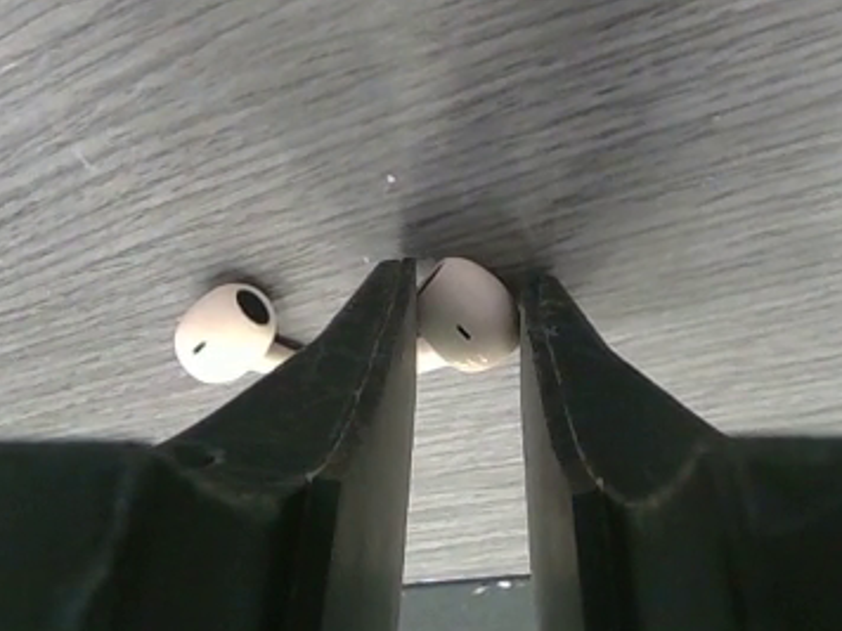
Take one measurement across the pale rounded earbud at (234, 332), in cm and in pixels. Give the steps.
Real span: about 1.7 cm
Edge pixels: (181, 358), (272, 314)
Span in pixels = sqrt((272 - 181)^2 + (358 - 314)^2) = 101 px
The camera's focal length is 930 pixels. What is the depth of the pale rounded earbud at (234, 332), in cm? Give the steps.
Depth = focal length * real span / span in pixels = 930 * 1.7 / 101 = 15.7 cm
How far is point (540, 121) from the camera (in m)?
0.129
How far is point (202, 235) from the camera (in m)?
0.158
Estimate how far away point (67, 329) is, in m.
0.184
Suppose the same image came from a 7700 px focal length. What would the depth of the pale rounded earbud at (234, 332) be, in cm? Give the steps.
Depth = focal length * real span / span in pixels = 7700 * 1.7 / 101 = 129.6 cm
